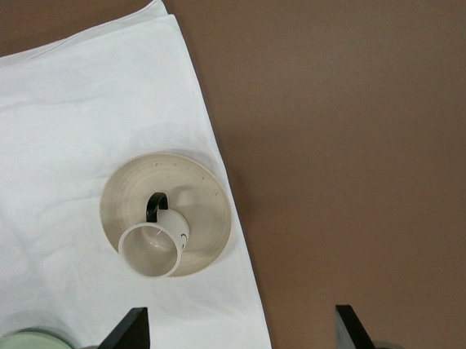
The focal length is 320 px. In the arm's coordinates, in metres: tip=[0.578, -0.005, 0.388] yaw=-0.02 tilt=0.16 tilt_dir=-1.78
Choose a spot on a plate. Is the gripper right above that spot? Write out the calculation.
Plate: at (204, 194)
Where the gripper would land: (261, 169)
Error right in the picture ≈ -0.098 m
Error up in the picture ≈ -0.041 m
Picture right, in the arm's axes = (cos(yaw), sin(yaw)) = (cos(-0.02), sin(-0.02)) = (1.000, -0.020)
Picture up, in the arm's axes = (-sin(yaw), cos(yaw)) = (0.020, 1.000)
Move = error right × picture right + error up × picture up = -0.098 × (1.000, -0.020) + (-0.041) × (0.020, 1.000) = (-0.099, -0.039) m
New position = tip + move = (0.578, -0.005) + (-0.099, -0.039) = (0.479, -0.044) m
Distance to move = √((-0.099)² + (-0.039)²) = 0.106 m
Lined up (within 0.02 m)? 0.106 ≥ 0.02, so no
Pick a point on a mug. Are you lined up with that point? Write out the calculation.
Mug: at (152, 249)
Where the gripper would land: (261, 169)
Error right in the picture ≈ -0.198 m
Error up in the picture ≈ -0.141 m
Picture right, in the arm's axes = (cos(yaw), sin(yaw)) = (cos(-0.02), sin(-0.02)) = (1.000, -0.020)
Picture up, in the arm's axes = (-sin(yaw), cos(yaw)) = (0.020, 1.000)
Move = error right × picture right + error up × picture up = -0.198 × (1.000, -0.020) + (-0.141) × (0.020, 1.000) = (-0.201, -0.137) m
New position = tip + move = (0.578, -0.005) + (-0.201, -0.137) = (0.377, -0.142) m
Distance to move = √((-0.201)² + (-0.137)²) = 0.243 m
Lined up (within 0.02 m)? 0.243 ≥ 0.02, so no
